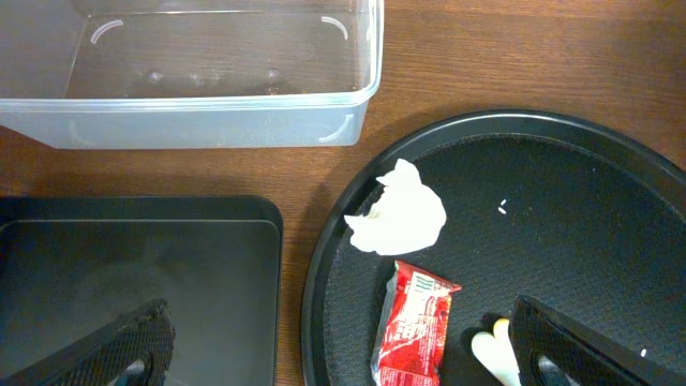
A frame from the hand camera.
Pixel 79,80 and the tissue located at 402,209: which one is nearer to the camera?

The tissue located at 402,209.

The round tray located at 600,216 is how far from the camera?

30.1 cm.

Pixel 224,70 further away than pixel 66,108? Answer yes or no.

Yes.

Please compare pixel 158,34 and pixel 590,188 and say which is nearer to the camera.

Pixel 590,188.

